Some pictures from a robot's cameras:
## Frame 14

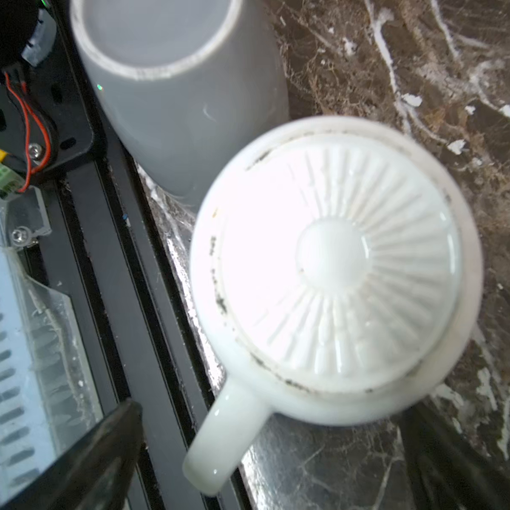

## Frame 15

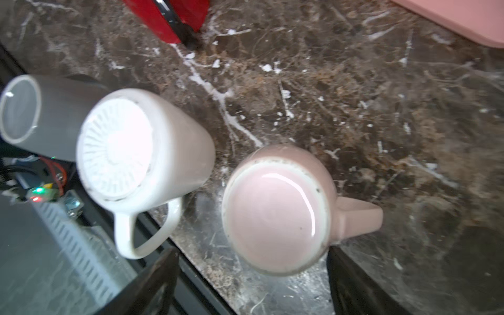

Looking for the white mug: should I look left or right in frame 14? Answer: right
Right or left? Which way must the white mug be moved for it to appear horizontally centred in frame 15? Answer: right
